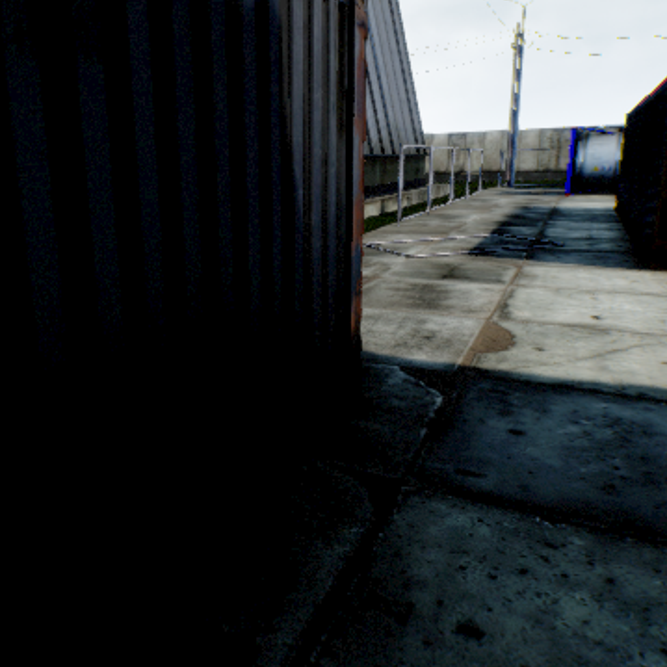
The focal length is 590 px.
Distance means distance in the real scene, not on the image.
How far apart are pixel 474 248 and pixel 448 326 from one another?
248 inches

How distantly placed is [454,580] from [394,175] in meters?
23.6

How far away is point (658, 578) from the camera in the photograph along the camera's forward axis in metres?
2.87

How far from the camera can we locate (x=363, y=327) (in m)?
6.71

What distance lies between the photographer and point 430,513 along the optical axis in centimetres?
325

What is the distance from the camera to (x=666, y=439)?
4.23 metres

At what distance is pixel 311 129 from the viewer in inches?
147

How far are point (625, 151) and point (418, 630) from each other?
20.0 meters

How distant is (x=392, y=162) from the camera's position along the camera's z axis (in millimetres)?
24541

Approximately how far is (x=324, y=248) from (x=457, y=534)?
2.04 meters

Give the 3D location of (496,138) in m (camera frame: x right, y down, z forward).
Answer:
(11.36, -14.12, 44.39)

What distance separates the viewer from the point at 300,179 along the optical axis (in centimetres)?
363

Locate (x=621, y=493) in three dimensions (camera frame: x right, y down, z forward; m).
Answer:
(1.52, 0.86, 3.55)

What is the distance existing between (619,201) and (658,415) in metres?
16.9

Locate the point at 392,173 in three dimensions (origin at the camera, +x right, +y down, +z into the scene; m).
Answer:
(2.27, -6.59, 24.70)

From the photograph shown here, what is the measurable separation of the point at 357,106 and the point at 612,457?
2838 mm

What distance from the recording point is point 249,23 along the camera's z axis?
287 centimetres

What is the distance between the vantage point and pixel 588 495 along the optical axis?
351cm
